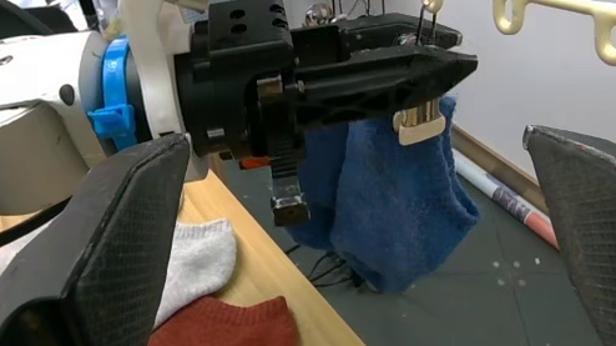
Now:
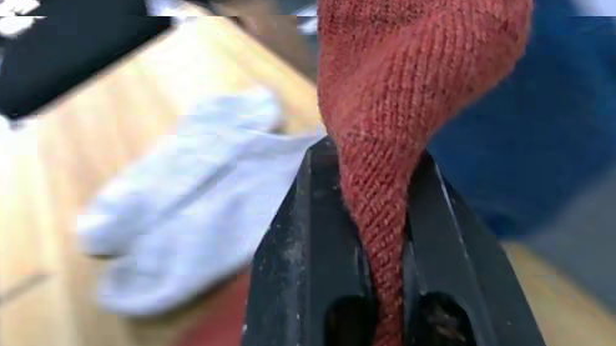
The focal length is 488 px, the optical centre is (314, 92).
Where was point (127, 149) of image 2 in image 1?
hidden
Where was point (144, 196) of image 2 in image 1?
hidden
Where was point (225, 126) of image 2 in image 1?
hidden
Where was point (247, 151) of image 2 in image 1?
hidden
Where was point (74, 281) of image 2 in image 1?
out of view
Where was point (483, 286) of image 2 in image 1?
on the gripper
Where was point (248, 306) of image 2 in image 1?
on the gripper
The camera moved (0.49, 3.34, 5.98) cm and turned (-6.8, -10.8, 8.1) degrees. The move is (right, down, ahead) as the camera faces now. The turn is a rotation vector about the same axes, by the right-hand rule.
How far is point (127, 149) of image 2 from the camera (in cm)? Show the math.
Same point in image 1: hidden, so can't triangulate
Estimated depth ≈ 44.9 cm
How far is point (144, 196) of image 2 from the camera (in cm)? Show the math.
Same point in image 1: hidden, so can't triangulate
Estimated depth ≈ 37.4 cm
